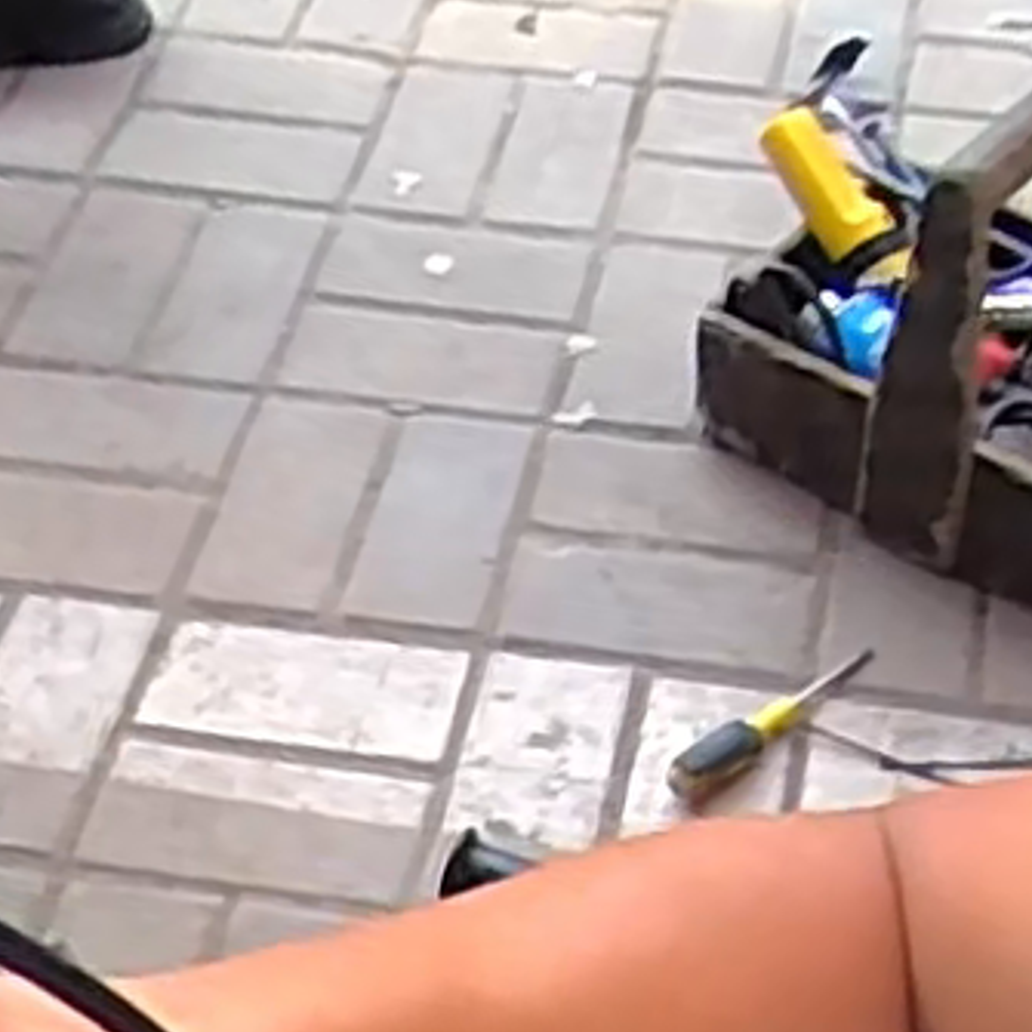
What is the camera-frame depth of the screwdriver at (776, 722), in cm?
111.4
